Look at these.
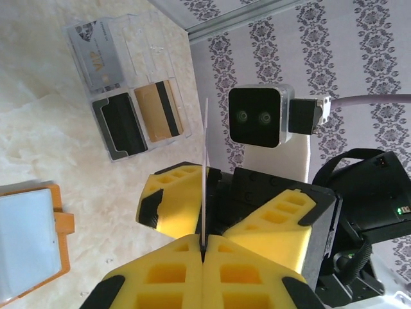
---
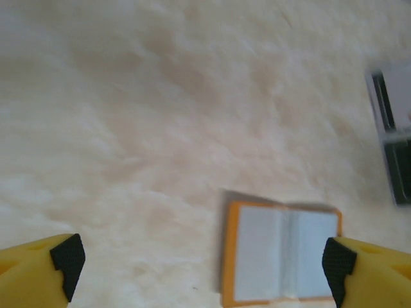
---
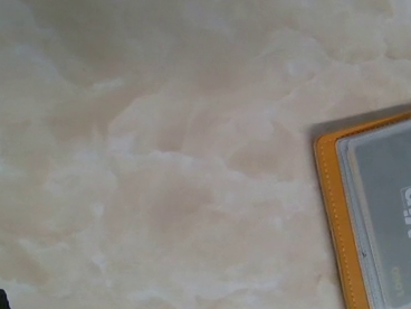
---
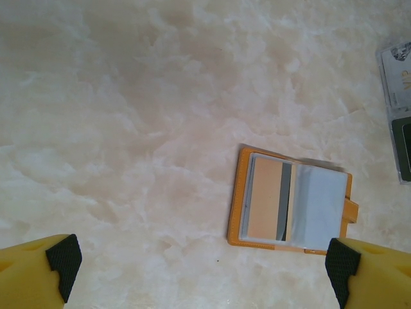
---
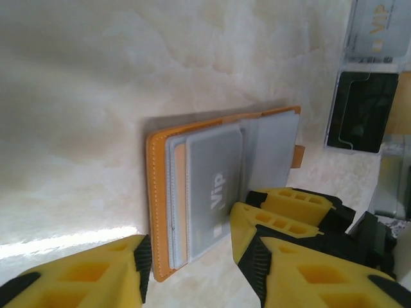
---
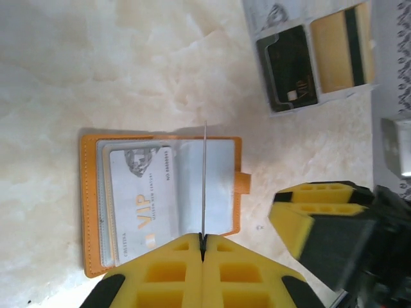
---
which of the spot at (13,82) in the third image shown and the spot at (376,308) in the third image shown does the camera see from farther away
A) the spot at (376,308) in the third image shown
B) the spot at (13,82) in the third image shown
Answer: A
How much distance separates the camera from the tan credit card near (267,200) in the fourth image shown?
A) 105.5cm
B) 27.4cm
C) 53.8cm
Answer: B
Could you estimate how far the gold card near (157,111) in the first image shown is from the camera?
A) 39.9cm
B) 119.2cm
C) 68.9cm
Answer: A
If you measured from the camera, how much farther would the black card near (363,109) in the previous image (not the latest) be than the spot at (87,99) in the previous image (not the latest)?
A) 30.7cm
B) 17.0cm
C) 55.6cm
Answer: B
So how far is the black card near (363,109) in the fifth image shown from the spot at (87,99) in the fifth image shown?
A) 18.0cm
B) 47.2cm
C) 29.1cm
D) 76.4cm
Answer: C
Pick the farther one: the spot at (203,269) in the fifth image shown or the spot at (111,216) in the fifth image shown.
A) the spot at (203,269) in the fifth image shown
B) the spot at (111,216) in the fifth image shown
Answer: A
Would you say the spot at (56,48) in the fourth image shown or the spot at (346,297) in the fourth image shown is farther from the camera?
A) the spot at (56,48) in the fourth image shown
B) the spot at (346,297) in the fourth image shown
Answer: A
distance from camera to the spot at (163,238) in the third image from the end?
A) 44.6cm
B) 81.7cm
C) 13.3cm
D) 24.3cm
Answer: D
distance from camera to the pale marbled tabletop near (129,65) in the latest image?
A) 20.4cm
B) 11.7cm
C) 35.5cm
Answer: A
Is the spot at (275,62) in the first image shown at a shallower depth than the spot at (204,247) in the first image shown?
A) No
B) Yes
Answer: A
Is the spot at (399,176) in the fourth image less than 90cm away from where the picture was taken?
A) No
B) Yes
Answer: B
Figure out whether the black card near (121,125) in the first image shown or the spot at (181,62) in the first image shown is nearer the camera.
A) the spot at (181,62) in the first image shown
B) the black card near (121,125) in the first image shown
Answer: B
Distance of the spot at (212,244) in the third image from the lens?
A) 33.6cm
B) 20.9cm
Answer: B
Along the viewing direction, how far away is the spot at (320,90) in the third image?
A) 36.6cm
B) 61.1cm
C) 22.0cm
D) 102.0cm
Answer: C
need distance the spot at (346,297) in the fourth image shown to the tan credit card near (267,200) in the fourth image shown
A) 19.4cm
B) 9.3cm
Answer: A
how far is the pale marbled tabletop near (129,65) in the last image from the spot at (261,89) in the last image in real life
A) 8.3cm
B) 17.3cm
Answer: B
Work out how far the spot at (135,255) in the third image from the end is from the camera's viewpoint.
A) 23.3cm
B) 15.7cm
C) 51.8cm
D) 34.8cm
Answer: A
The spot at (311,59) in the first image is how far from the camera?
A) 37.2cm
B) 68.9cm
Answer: B
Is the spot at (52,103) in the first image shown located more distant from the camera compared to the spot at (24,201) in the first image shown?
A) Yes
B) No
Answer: A
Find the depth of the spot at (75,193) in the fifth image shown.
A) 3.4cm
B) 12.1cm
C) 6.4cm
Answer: B
